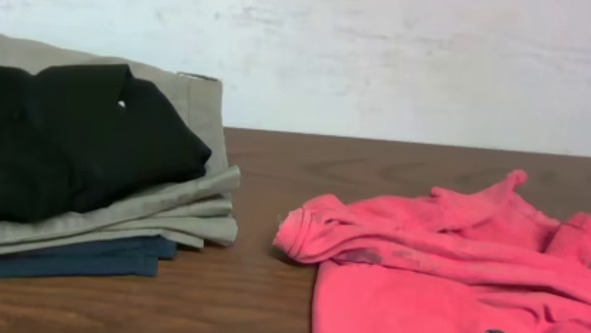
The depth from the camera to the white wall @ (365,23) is 58.5 cm.
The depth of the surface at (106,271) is 33.3 cm.
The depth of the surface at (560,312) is 38.0 cm.
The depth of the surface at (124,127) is 36.1 cm.
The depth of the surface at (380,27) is 59.1 cm.
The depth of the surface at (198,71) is 57.3 cm.
